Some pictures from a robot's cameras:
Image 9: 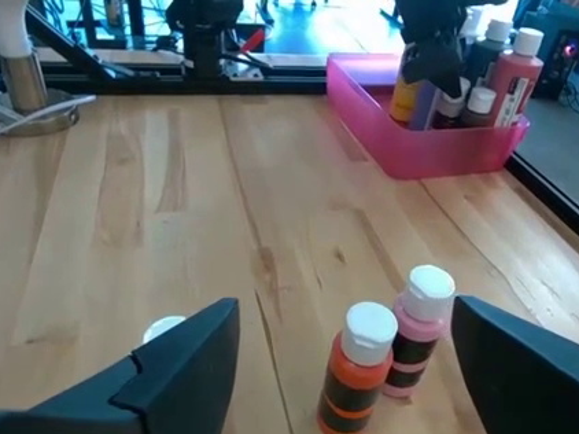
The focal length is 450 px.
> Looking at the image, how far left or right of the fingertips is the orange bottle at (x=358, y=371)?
13 mm to the right.
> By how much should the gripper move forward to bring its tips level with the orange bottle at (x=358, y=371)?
100 mm.
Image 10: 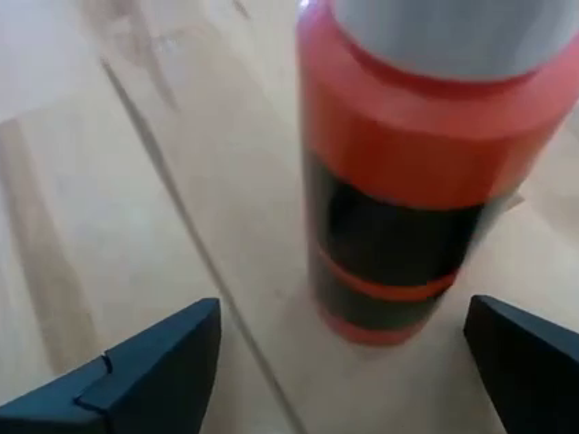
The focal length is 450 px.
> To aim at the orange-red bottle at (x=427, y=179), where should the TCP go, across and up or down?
2 mm to the right; 45 mm up.
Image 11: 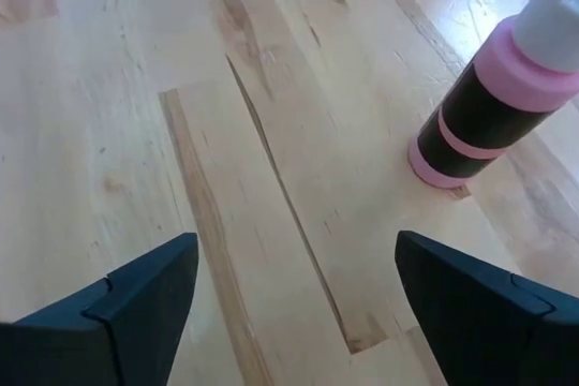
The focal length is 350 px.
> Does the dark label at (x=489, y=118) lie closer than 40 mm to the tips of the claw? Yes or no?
No.
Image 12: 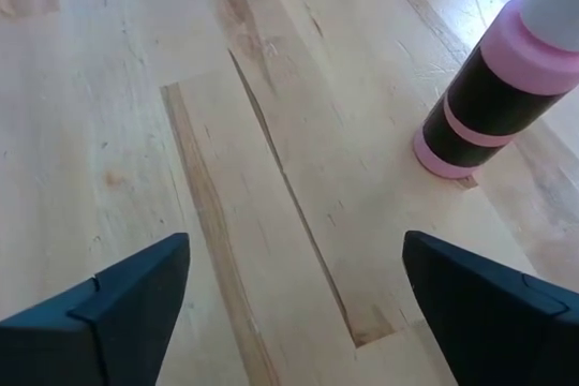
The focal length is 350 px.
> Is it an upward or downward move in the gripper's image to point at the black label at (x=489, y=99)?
Up.
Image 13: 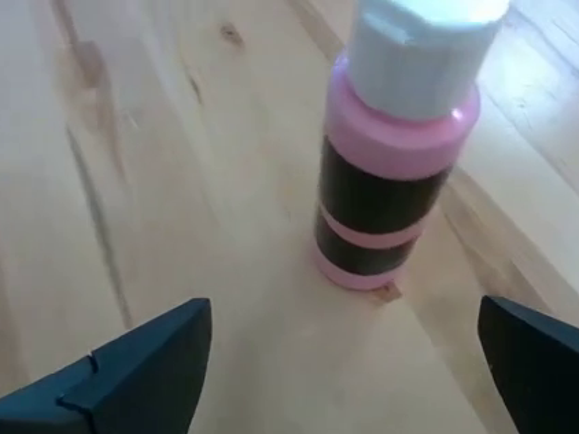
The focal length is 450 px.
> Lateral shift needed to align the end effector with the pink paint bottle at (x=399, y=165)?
8 mm to the right.
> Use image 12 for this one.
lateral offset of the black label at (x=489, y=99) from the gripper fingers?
65 mm to the right.
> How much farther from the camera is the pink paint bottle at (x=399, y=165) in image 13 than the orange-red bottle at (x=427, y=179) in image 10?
47 mm.
